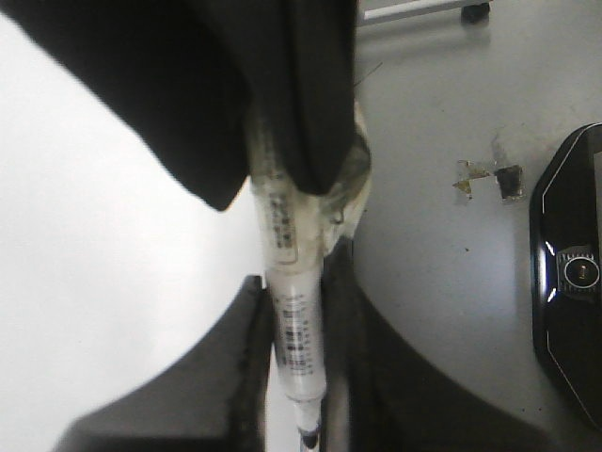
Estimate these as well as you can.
Is the separation between the spot at (269, 104) and the camera under 3.7 centimetres? Return a boolean.
Answer:
false
Determine whether the spot at (433, 214) is positioned at a distance of less than 200 centimetres from the camera. Return a boolean.
Answer:
true
Could you work out the distance between the spot at (269, 104) and the spot at (432, 137)? Measure in cm.
Answer:
101.7
How far apart are the spot at (188, 111) and the spot at (433, 214) in real space, point to point? Measure in cm.
Answer:
97.9
Camera distance of the spot at (188, 111)? Measure in cm.
Answer:
7.5
How much distance separates the camera from the spot at (320, 82)? Measure in cm.
Answer:
7.6
Could you estimate how far the spot at (340, 418) is from the camera? Measure in cm.
Answer:
7.7
which one is more distant the spot at (220, 79) or the spot at (432, 137)
Answer:
spot at (432, 137)
